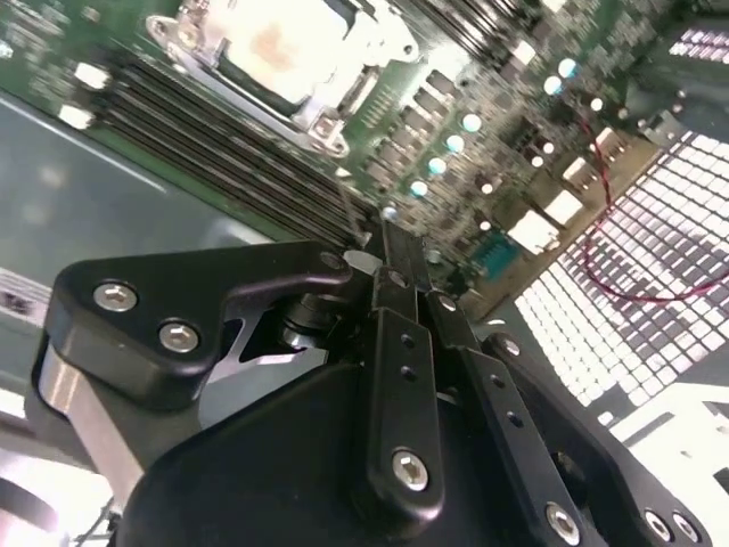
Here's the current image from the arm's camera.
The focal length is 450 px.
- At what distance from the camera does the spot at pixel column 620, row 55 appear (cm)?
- approx. 21.7 cm
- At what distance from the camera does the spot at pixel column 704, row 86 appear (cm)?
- approx. 18.5 cm
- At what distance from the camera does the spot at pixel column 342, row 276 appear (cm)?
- approx. 11.3 cm
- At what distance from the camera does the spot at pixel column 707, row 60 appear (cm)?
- approx. 18.4 cm
